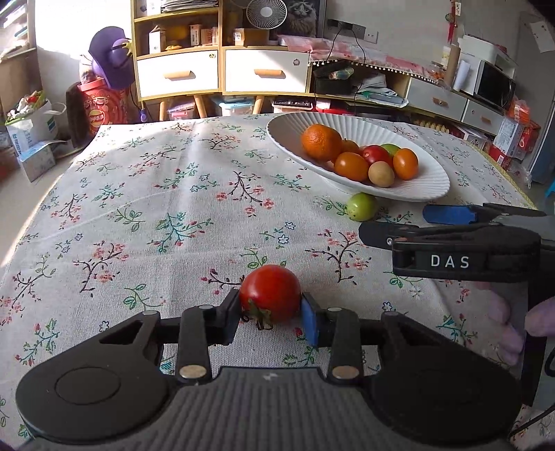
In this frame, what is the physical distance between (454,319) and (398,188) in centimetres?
13.7

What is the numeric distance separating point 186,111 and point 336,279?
3.704 feet

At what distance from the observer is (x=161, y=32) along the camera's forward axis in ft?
2.46

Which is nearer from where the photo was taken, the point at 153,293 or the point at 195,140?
the point at 153,293

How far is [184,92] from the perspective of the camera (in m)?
0.94

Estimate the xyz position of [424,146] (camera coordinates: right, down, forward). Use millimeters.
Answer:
(262, -154, 362)

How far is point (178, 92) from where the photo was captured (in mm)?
933

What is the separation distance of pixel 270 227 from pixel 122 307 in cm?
13.0

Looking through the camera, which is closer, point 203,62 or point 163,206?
point 163,206

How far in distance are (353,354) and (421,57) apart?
1714 mm

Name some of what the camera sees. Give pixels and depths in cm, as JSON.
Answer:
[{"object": "green fruit", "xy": [361, 206], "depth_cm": 21.1}, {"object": "flowered cloth", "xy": [173, 194], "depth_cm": 23.6}, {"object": "red tomato", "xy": [270, 291], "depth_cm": 13.3}, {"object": "white ribbed plate", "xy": [427, 187], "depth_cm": 21.6}]

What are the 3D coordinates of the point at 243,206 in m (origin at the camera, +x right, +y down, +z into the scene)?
(-0.023, -0.027, 0.228)

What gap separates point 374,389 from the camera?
5.1 centimetres

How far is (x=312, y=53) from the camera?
0.87 metres

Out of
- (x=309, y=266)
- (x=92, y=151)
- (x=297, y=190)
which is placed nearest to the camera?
(x=309, y=266)

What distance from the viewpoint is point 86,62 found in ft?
2.51

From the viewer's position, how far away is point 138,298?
0.519ft

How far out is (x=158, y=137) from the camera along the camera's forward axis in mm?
326
